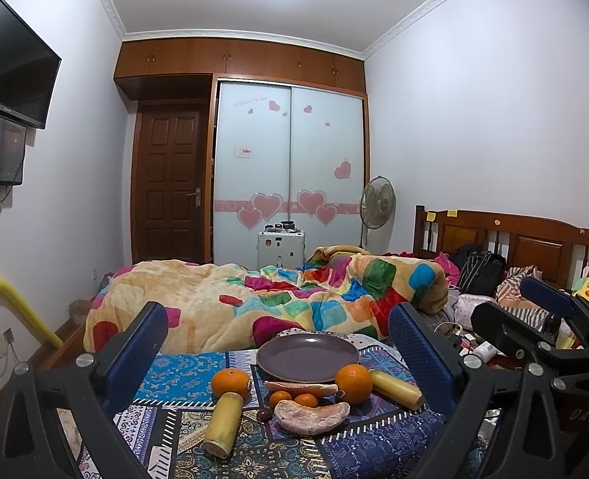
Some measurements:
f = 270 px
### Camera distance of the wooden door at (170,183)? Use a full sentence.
The depth of the wooden door at (170,183) is 2.63 m.

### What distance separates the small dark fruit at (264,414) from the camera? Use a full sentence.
The depth of the small dark fruit at (264,414) is 0.32 m.

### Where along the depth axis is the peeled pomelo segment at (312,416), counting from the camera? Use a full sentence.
The estimated depth of the peeled pomelo segment at (312,416) from the camera is 0.30 m.

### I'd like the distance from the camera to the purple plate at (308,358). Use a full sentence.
From where the picture was taken, the purple plate at (308,358) is about 0.49 m away.

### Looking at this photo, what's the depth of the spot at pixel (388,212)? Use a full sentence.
The distance from the camera to the spot at pixel (388,212) is 2.10 m.

